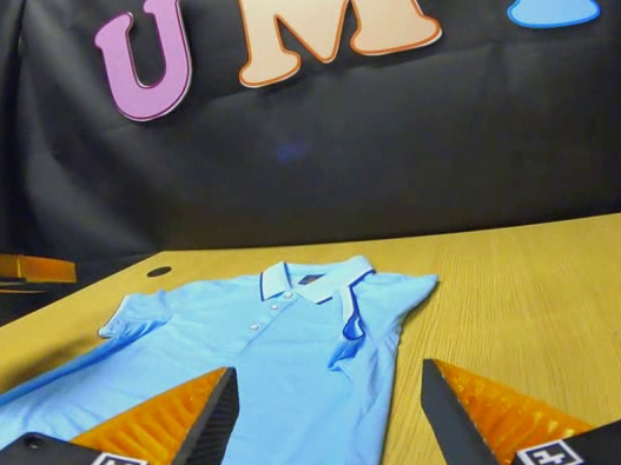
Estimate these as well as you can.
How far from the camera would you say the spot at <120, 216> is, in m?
Roughly 0.870 metres

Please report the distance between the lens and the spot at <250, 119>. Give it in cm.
Roughly 66.4 centimetres

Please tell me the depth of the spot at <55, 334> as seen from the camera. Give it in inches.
Roughly 18.3 inches

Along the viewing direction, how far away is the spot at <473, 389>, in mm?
Roughly 112 millimetres

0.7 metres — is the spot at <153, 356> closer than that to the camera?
Yes

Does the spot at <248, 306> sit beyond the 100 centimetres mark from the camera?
No

